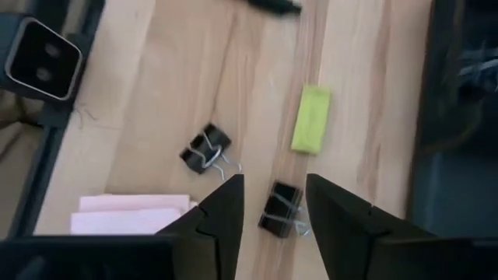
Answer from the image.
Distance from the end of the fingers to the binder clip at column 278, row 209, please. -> 5.7 centimetres
